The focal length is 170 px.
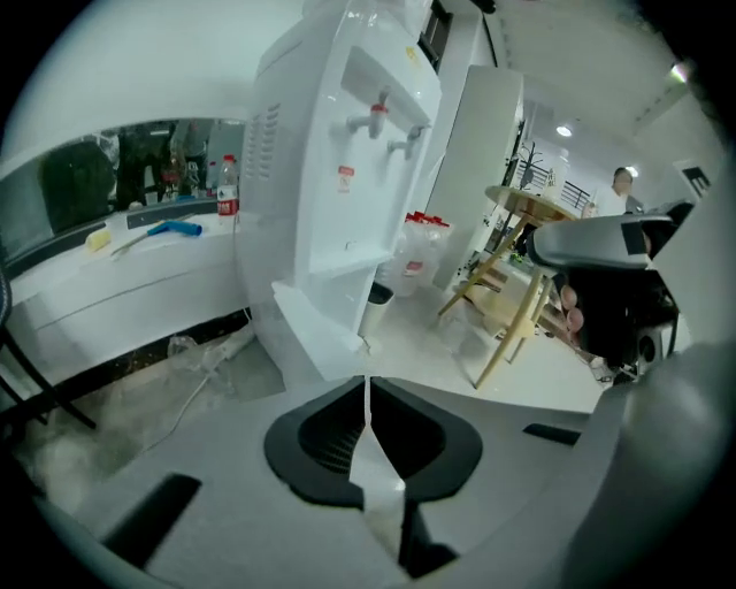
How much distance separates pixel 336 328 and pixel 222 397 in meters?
0.431

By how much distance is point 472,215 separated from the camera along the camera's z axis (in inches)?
42.25

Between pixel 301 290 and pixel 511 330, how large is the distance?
0.709 metres

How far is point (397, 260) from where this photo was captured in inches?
30.64

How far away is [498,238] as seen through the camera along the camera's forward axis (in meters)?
2.316

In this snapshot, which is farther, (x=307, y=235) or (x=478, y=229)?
(x=478, y=229)

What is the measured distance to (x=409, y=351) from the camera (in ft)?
2.389

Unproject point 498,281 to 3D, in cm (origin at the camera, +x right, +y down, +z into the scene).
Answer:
(157.6, -12.2, 179.5)

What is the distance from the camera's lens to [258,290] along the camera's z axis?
375mm

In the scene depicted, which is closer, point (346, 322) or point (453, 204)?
point (346, 322)

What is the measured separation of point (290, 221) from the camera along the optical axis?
20.5 centimetres

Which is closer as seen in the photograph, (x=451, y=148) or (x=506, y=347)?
(x=506, y=347)

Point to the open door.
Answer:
[313, 335]

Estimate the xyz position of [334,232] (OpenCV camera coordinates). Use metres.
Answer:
(-0.058, -0.104, 0.296)

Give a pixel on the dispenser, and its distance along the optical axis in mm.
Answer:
(346, 174), 248 mm

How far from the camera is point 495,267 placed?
1802 mm

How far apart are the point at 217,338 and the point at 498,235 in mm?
3351

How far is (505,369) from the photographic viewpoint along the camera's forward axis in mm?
745

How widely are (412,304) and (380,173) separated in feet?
2.806
